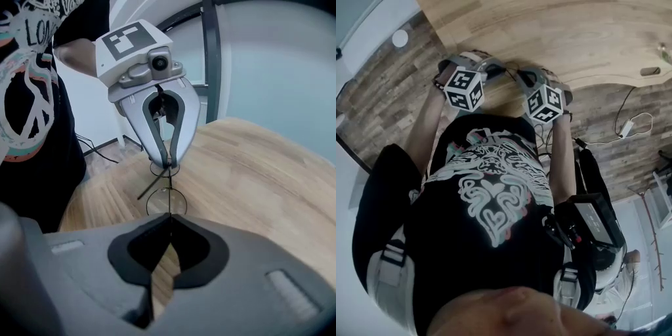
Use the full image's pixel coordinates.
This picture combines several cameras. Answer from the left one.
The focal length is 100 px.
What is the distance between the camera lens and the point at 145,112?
105mm

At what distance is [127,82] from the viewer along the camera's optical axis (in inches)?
3.56

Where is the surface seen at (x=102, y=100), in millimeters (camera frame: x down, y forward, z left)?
(-1276, 1472, 1255)

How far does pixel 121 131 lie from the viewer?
1.909 m

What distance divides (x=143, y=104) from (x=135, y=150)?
5.848 ft

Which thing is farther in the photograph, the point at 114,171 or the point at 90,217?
the point at 114,171

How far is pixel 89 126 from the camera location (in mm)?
1581

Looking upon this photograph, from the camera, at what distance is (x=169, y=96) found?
10.6cm

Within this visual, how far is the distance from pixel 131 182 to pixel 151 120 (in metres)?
0.113

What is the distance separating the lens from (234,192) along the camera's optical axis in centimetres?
13.5

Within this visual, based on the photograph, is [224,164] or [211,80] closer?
[224,164]

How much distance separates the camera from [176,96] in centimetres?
10.3

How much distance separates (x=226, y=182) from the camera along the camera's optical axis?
15.1 cm

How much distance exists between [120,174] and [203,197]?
0.161 metres

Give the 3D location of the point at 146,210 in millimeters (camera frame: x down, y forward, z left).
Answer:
(58, 130, 29)

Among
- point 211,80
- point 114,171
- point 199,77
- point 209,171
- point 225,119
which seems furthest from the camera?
point 199,77

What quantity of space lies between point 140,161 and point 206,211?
0.536 ft
